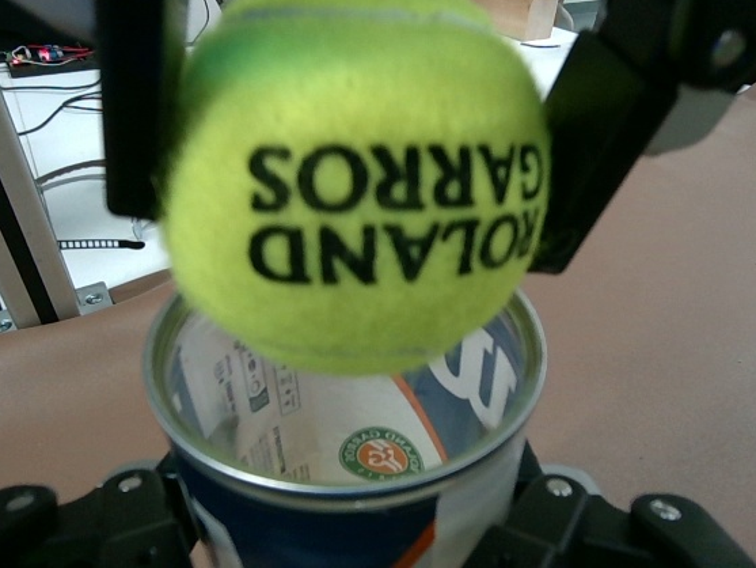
Prompt: depth from camera for the yellow-green ball at (358, 166)
No need to be exact. Reply in plain English.
Response: Approximately 3 in.

Prompt: In the wrist cam view, is the yellow-green ball at (358, 166) up or down from where the gripper points, and by how much? No need to be exact. Reply in plain English.
Response: I'd say 3 in up.

